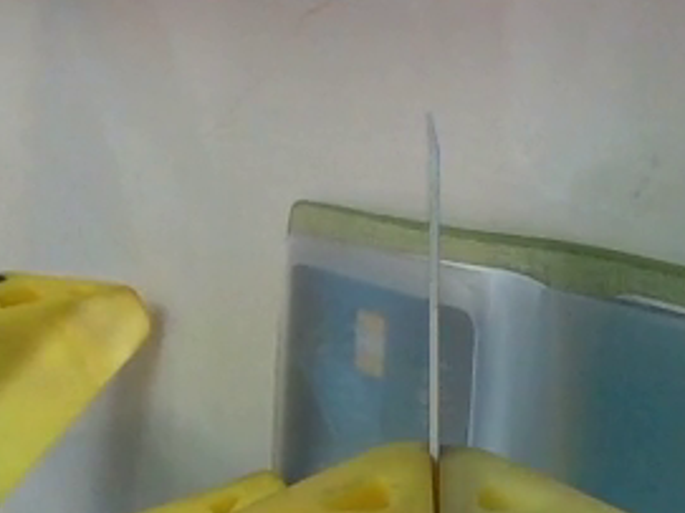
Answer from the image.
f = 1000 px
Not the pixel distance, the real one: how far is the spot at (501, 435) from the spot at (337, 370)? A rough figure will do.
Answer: Roughly 43 millimetres
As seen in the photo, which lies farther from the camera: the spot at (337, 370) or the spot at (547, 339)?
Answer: The spot at (337, 370)
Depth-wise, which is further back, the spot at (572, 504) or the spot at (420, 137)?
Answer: The spot at (420, 137)
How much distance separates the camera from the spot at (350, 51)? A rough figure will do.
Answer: Roughly 196 millimetres
